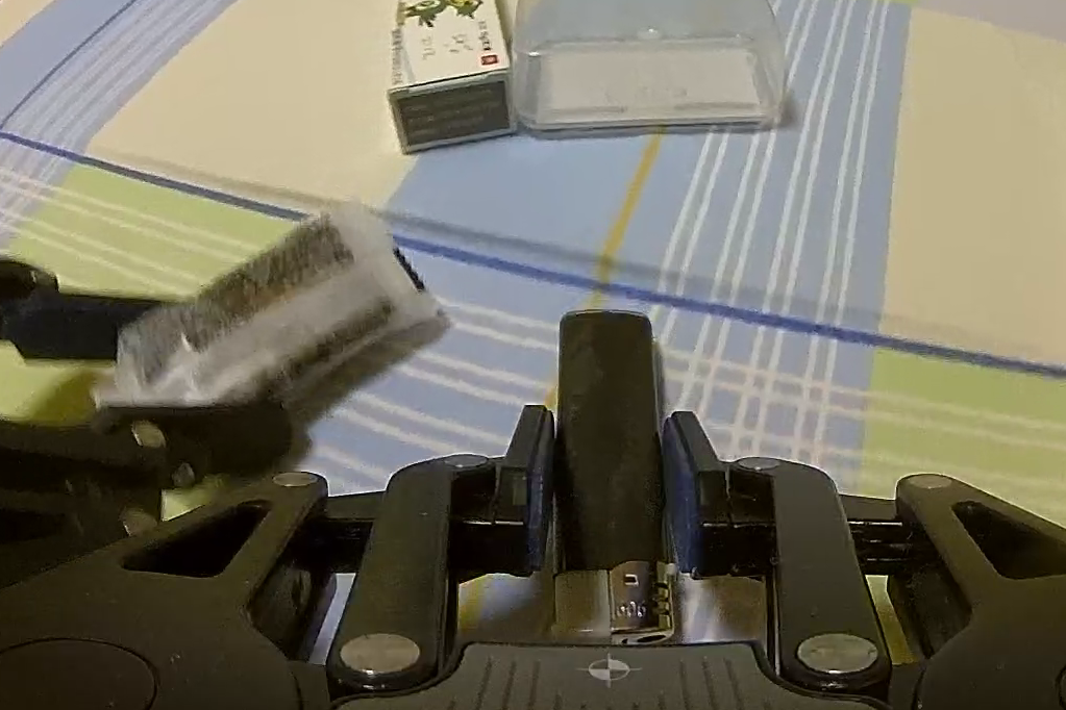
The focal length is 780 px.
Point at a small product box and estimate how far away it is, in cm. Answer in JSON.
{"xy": [450, 65], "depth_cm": 23.4}
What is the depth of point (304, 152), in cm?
24.9
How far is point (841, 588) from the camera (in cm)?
6.8
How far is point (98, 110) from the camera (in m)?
0.275
